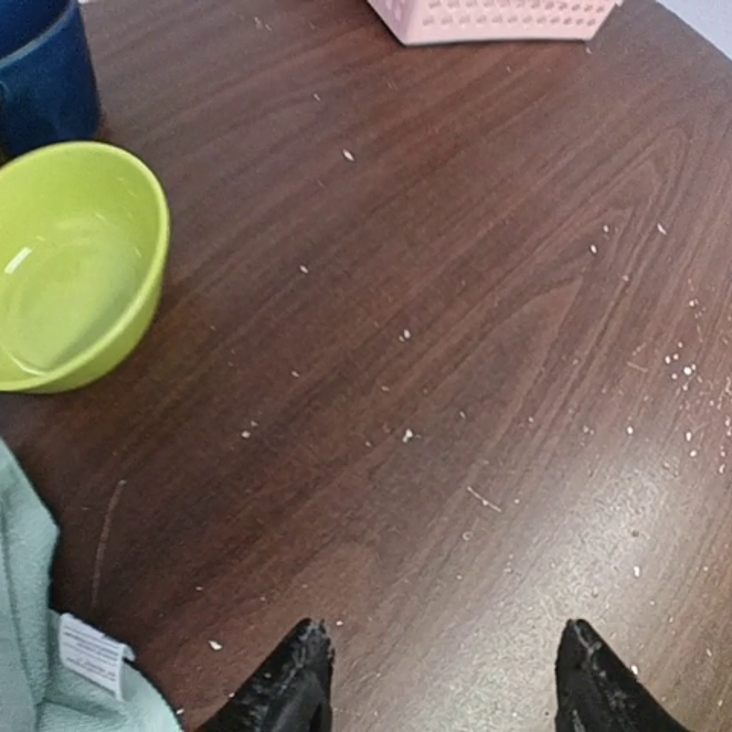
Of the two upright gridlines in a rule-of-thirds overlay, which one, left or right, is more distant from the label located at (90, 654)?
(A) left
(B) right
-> (B) right
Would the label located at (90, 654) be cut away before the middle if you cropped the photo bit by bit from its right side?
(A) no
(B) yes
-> (A) no
